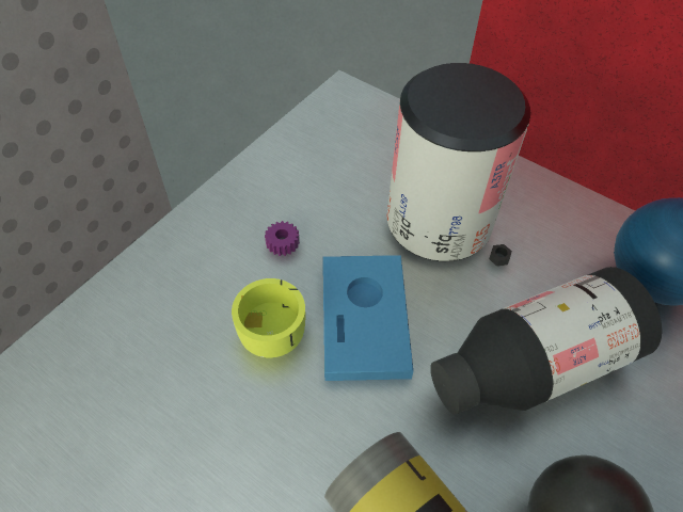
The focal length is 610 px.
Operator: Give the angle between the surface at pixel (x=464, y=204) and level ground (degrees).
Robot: 90
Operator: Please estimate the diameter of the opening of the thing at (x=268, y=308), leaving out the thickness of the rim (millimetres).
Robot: 36
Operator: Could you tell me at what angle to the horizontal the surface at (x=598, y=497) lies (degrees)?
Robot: 10
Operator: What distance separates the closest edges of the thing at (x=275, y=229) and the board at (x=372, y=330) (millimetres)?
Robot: 22
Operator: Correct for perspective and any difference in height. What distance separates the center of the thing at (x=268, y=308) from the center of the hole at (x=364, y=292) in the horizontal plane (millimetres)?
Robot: 62
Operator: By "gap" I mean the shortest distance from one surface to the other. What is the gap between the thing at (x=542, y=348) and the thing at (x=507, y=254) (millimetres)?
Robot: 45
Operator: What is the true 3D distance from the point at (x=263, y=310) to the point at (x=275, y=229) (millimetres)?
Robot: 61
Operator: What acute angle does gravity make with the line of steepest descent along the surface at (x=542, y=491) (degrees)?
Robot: 22
